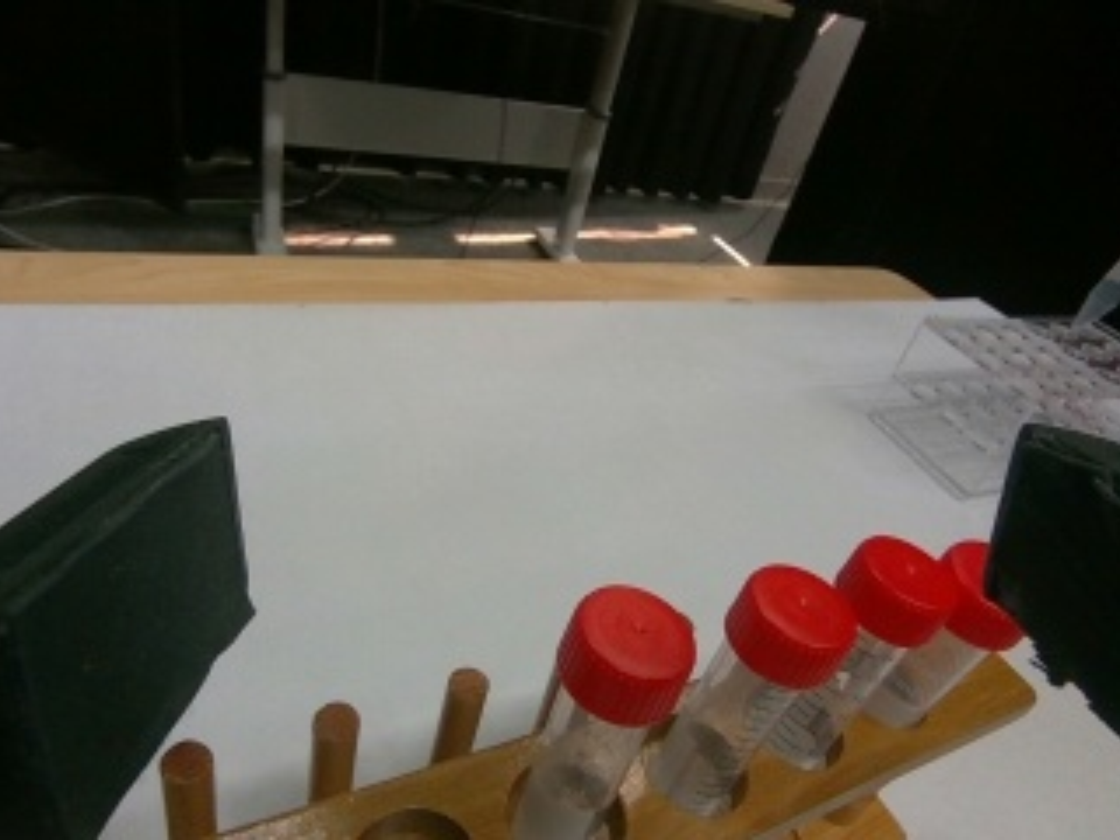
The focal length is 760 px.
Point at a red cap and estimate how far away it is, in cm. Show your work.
Location: (628, 649)
Edge pixels: (596, 715), (656, 596)
Span in the image = sqrt((656 - 596)^2 + (715 - 596)^2) = 133 px
Actual span: about 2.1 cm
Distance from the camera = focal length * actual span / span in the image = 760 * 2.1 / 133 = 12.0 cm
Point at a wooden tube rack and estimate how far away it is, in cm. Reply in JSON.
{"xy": [446, 803], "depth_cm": 14.0}
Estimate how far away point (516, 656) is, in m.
0.273
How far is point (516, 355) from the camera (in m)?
0.436
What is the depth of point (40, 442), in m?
0.303
